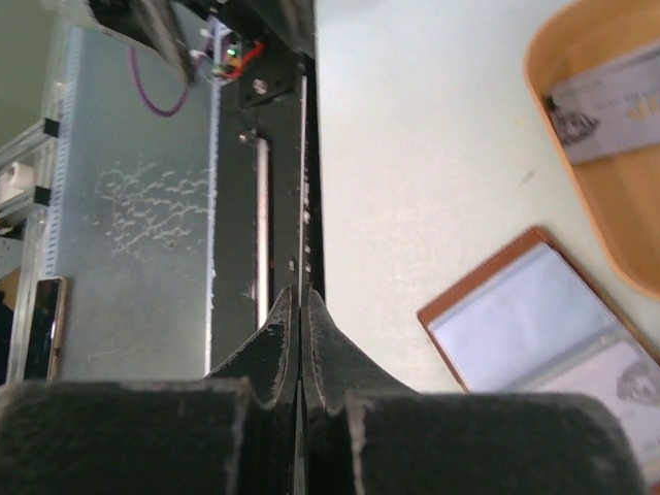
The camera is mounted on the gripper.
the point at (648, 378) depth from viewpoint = 24.6 centimetres
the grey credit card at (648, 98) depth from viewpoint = 27.3 centimetres
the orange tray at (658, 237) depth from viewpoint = 26.2 centimetres
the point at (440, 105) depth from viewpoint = 35.6 centimetres
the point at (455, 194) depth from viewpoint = 33.5 centimetres
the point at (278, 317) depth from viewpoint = 11.4 centimetres
